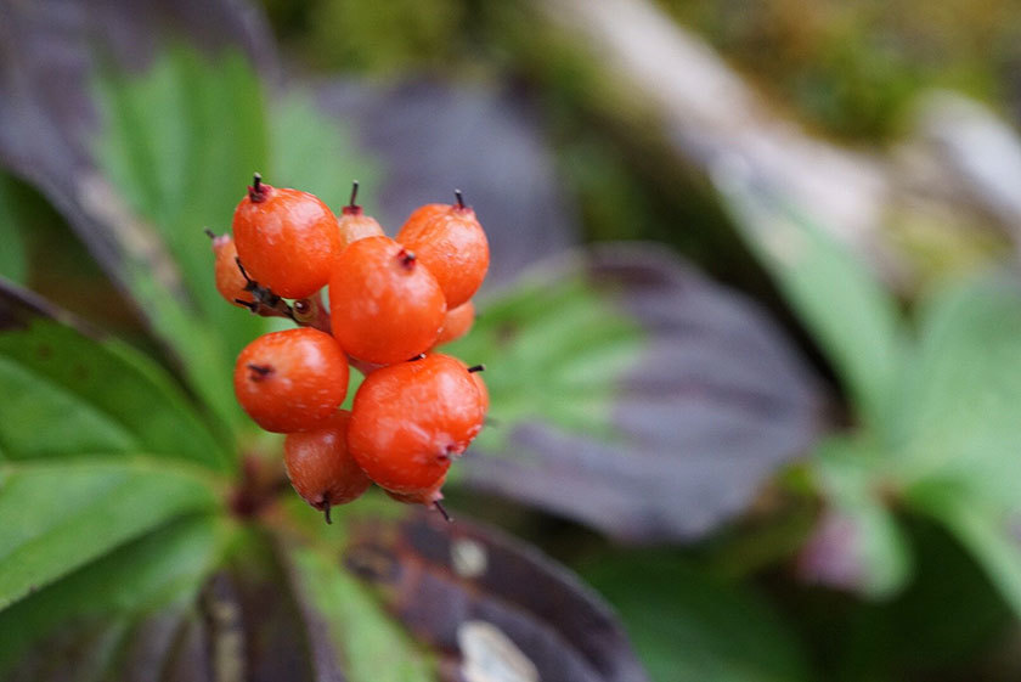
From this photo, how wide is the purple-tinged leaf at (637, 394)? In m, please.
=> 0.022 m
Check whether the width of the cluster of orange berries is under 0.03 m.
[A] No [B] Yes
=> [B] Yes
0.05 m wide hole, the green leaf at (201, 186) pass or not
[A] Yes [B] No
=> [A] Yes
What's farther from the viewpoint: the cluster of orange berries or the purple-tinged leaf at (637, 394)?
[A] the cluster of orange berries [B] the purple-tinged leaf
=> [B] the purple-tinged leaf
